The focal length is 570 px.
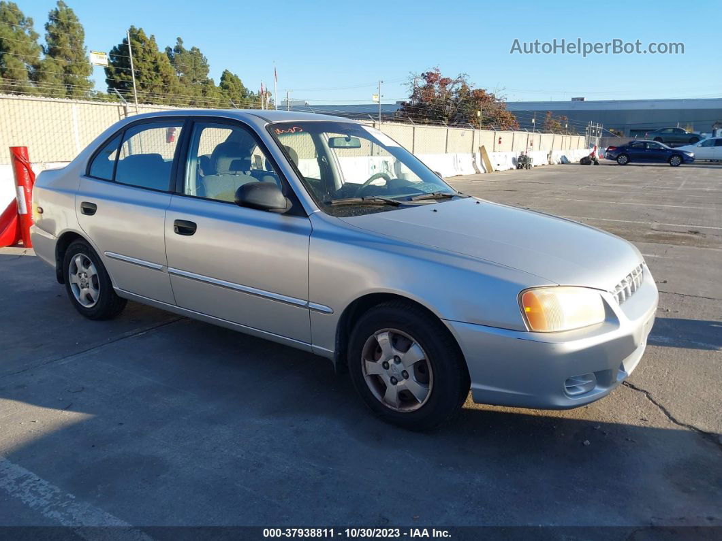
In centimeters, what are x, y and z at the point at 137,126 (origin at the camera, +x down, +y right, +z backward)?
(-118, -183, -465)

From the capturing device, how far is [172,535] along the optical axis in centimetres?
244

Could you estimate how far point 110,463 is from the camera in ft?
9.69

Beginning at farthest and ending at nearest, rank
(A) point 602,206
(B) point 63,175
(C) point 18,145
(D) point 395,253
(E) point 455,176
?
(E) point 455,176 → (A) point 602,206 → (C) point 18,145 → (B) point 63,175 → (D) point 395,253

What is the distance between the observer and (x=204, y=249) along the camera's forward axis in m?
3.87

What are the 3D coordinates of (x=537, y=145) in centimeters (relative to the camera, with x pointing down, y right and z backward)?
(-787, 1105, -3562)

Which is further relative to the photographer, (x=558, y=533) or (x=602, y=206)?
(x=602, y=206)

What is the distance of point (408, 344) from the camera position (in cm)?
317

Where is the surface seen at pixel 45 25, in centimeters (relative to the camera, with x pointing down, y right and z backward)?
(-1464, -1881, -3391)

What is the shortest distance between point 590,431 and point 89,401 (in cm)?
309

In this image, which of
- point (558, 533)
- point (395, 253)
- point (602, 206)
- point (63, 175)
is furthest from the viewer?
point (602, 206)

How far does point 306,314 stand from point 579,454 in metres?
1.74

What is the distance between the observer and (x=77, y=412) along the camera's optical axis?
348cm

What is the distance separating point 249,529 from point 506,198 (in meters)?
13.5

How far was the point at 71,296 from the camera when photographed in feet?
16.8

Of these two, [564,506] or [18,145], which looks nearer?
[564,506]

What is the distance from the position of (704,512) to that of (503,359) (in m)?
1.12

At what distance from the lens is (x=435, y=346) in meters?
2.99

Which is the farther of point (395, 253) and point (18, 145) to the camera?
point (18, 145)

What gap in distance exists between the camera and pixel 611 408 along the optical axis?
360cm

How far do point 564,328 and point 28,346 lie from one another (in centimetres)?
402

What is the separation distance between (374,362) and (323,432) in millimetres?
499

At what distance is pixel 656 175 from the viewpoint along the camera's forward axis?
25484 mm
